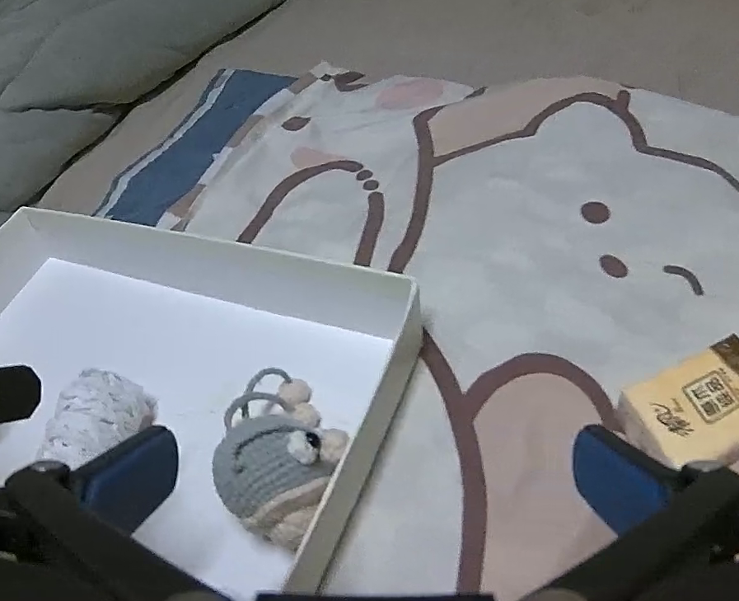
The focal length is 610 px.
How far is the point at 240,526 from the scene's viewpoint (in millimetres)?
272

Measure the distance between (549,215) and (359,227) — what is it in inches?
4.87

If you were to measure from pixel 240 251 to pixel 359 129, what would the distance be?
18.6 centimetres

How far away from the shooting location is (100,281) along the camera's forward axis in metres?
0.409

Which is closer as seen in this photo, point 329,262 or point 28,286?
point 329,262

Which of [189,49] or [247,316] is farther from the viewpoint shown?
[189,49]

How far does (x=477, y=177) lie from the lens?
413mm

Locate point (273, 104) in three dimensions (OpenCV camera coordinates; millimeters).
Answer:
(-82, -165, 495)

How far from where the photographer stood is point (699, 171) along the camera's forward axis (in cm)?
38.0

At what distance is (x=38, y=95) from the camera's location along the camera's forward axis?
50.3cm

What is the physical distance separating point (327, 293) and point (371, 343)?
0.036 m

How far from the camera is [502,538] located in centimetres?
25.2

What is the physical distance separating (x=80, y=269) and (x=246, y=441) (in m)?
0.253

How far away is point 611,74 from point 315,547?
0.470 m

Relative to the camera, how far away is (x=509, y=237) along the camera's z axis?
369mm

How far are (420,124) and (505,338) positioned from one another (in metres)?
0.216

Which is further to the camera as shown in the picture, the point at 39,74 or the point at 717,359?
the point at 39,74

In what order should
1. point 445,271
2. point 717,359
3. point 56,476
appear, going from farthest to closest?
1. point 445,271
2. point 717,359
3. point 56,476

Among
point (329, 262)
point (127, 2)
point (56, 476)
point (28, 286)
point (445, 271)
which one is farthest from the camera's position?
point (127, 2)

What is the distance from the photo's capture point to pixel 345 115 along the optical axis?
19.30 inches

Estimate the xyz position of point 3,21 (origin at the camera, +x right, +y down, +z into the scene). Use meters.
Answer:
(-0.424, -0.317, 0.562)

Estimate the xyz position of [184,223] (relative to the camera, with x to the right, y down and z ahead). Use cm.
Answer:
(-13.2, -5.4, 42.3)

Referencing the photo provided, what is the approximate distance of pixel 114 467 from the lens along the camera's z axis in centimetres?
10.3
